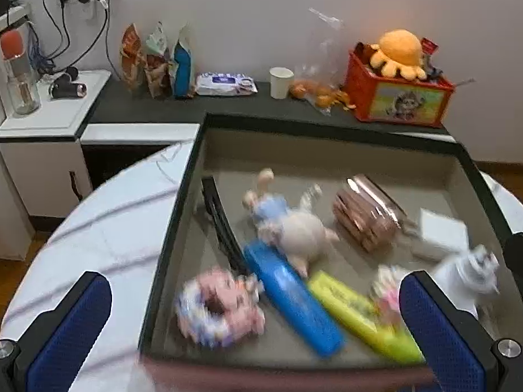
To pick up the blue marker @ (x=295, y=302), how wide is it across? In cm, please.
2.7 cm
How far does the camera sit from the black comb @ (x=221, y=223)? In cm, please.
28.0 cm
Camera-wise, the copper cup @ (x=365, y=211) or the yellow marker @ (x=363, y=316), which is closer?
the yellow marker
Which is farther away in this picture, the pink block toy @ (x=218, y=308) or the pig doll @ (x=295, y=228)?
the pig doll
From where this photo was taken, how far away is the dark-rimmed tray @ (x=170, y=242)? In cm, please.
23.2 cm
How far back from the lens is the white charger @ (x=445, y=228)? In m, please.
0.281 m
